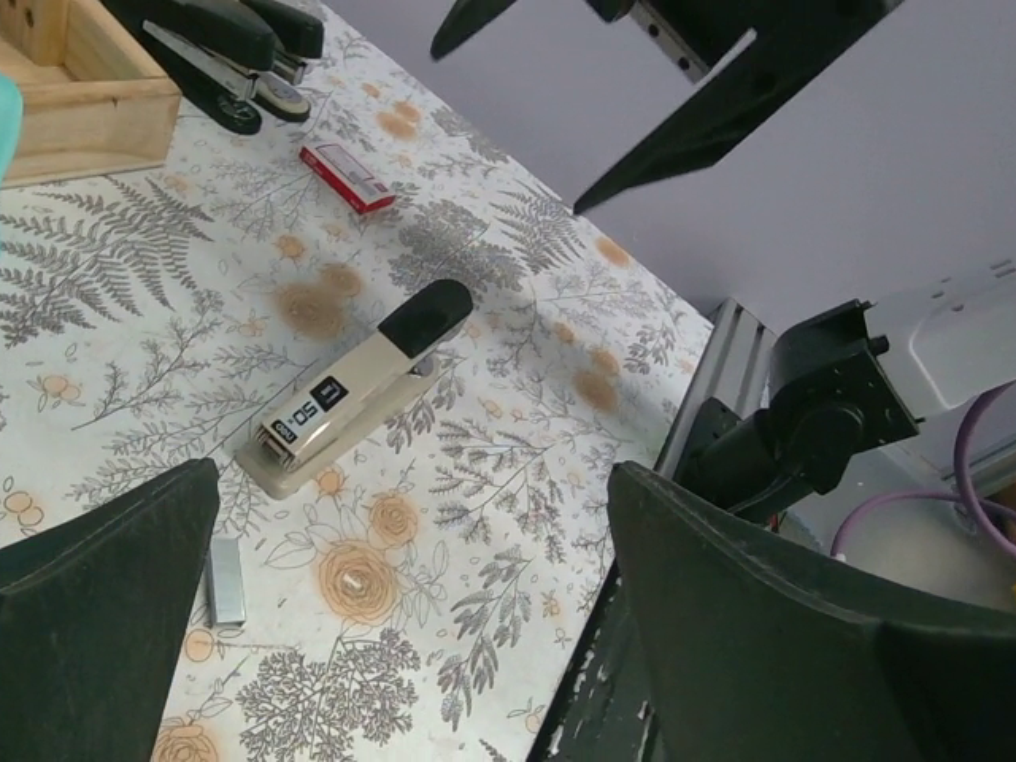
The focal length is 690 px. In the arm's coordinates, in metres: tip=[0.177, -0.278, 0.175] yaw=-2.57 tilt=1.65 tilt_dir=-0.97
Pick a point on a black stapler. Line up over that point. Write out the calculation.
Black stapler: at (235, 48)
Spot straight below the gripper: (220, 717)
Offset right in the image: about -0.092 m, after correcting for the viewing angle (in raw pixels, the point is right of the landing spot)
Offset up in the image: about 0.405 m
Image right, in the arm's axes = (cos(yaw), sin(yaw)) = (cos(-2.57), sin(-2.57)) = (-0.841, -0.541)
Image up, in the arm's axes = (-sin(yaw), cos(yaw)) = (0.541, -0.841)
Move = offset right * image right + offset up * image up = -0.092 * (-0.841, -0.541) + 0.405 * (0.541, -0.841) = (0.296, -0.291) m
New position = tip + move = (0.177, -0.278) + (0.296, -0.291) = (0.473, -0.569) m
Length of the move = sqrt(0.296^2 + (-0.291)^2) = 0.415 m
Lined up before moving (within 0.02 m)? 0.415 >= 0.02, so no
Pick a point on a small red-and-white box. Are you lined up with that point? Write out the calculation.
Small red-and-white box: at (329, 159)
Spot straight below the gripper: (220, 717)
Offset right in the image: about -0.006 m, after correcting for the viewing angle (in raw pixels, the point is right of the landing spot)
Offset up in the image: about 0.388 m
Image right, in the arm's axes = (cos(yaw), sin(yaw)) = (cos(-2.57), sin(-2.57)) = (-0.841, -0.541)
Image up, in the arm's axes = (-sin(yaw), cos(yaw)) = (0.541, -0.841)
Move = offset right * image right + offset up * image up = -0.006 * (-0.841, -0.541) + 0.388 * (0.541, -0.841) = (0.215, -0.323) m
New position = tip + move = (0.177, -0.278) + (0.215, -0.323) = (0.392, -0.601) m
Length of the move = sqrt(0.215^2 + (-0.323)^2) = 0.388 m
Lined up (within 0.02 m)? 0.388 >= 0.02, so no
